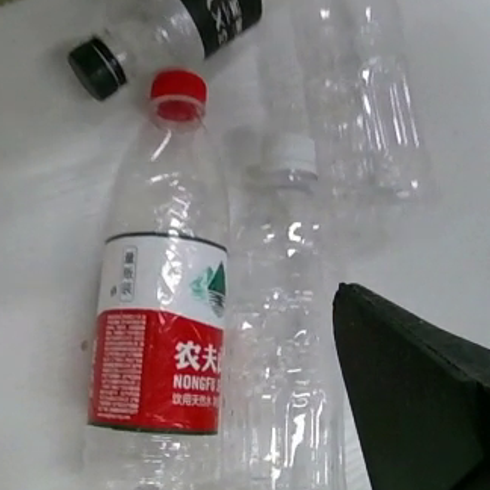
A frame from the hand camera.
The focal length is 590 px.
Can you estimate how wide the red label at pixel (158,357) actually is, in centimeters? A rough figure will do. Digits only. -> 6
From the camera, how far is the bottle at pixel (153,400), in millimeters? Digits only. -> 260
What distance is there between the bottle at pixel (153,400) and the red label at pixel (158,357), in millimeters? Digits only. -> 18
